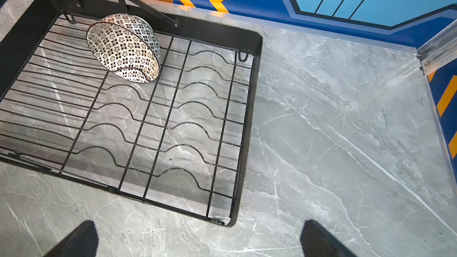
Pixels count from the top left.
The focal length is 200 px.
To center on the dish rack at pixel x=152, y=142, the arm must translate left.
For the fingertips to be even with the dish rack, the arm must advance 214 millimetres.
